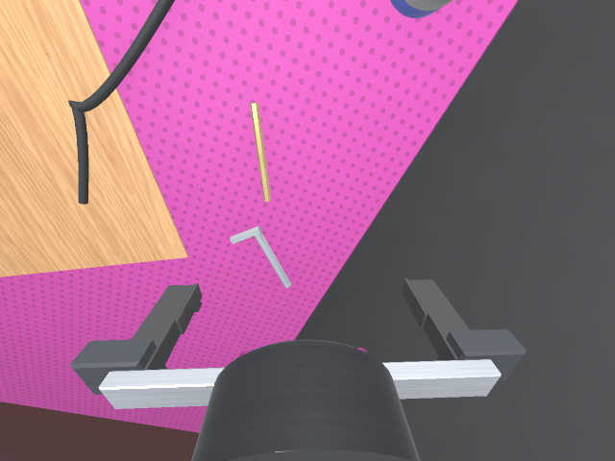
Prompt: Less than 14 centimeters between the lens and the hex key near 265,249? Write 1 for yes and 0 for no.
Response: 0

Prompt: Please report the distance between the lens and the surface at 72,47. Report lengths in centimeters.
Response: around 15.5 centimeters

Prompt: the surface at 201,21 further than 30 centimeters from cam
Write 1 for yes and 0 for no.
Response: 0

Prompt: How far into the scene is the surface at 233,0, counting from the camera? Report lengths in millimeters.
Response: around 148 millimeters

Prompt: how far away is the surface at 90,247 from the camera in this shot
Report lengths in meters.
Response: around 0.228 meters

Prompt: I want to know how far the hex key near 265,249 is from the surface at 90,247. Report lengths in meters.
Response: around 0.170 meters

